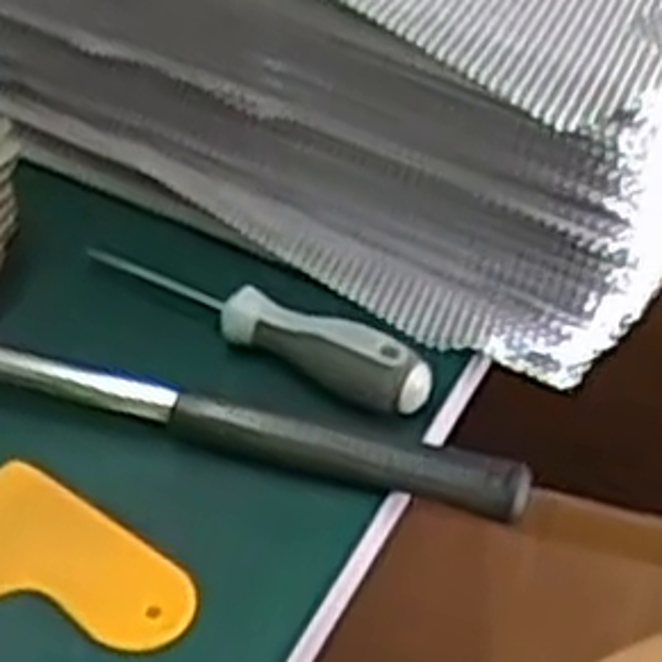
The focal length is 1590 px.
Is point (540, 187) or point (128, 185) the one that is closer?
point (540, 187)

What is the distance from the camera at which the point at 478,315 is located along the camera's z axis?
62.5 centimetres

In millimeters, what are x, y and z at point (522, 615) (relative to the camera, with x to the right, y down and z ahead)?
(84, 125, 705)

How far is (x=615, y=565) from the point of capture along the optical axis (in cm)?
66.9

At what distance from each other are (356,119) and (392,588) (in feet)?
0.723

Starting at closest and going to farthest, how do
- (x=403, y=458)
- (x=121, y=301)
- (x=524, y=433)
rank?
(x=403, y=458)
(x=121, y=301)
(x=524, y=433)

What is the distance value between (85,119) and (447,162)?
0.598 feet

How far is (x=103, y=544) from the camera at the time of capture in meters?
0.557

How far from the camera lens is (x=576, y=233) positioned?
0.599 metres

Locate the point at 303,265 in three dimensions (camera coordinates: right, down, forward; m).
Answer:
(-0.011, -0.027, 0.649)

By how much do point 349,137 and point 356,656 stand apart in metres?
0.255

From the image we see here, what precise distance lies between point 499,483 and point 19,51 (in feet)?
0.934

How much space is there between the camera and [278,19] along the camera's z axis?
1.971ft

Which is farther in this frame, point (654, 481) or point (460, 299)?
point (654, 481)

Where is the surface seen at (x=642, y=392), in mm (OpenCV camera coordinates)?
(170, 34, 866)

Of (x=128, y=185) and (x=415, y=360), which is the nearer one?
(x=415, y=360)

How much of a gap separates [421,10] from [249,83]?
9.12 inches

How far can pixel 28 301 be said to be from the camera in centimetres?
65.2

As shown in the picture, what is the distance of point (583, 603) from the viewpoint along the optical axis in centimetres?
69.1

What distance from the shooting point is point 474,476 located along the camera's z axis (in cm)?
57.9

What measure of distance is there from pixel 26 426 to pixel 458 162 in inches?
7.47

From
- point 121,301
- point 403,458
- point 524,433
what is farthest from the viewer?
point 524,433

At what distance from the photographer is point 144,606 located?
0.538 metres
